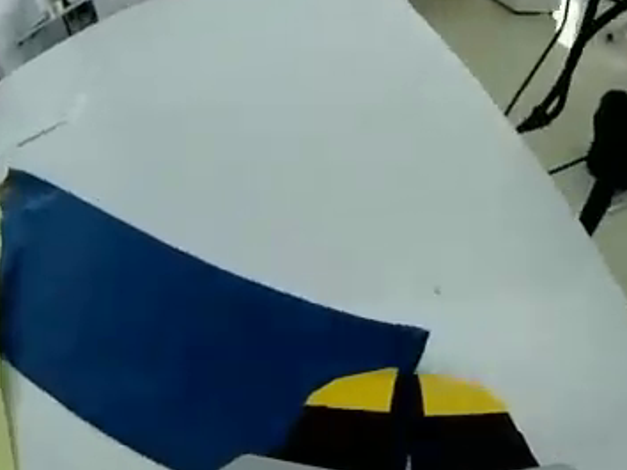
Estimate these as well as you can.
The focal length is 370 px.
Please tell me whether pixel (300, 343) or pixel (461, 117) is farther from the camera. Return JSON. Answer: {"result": "pixel (461, 117)"}
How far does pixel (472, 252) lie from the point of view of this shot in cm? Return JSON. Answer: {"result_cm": 16.0}
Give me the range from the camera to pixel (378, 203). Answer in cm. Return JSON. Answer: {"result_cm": 18.6}
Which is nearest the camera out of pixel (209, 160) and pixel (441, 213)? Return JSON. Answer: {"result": "pixel (441, 213)"}
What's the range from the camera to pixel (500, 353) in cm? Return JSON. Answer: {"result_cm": 13.2}
